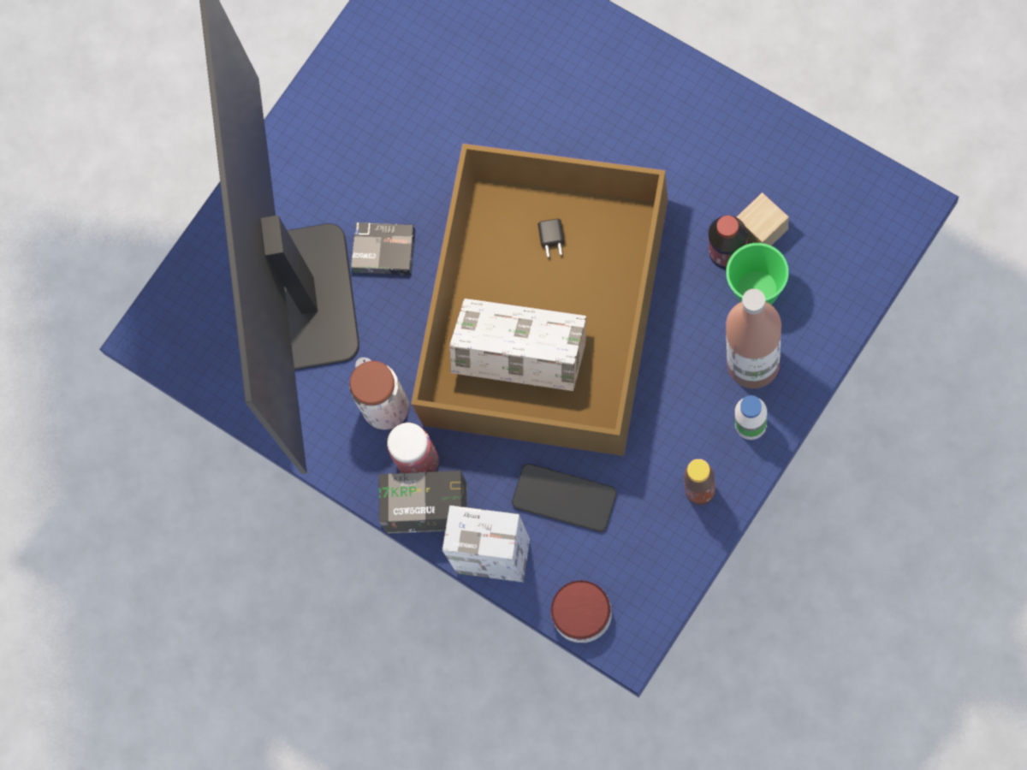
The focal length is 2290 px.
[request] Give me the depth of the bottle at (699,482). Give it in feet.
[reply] Estimated at 10.5 feet.
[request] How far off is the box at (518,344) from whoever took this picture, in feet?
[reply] 10.8 feet from the camera.
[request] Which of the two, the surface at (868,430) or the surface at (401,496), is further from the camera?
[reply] Farther: the surface at (868,430)
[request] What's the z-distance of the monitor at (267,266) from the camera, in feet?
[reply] Estimated at 10.4 feet.
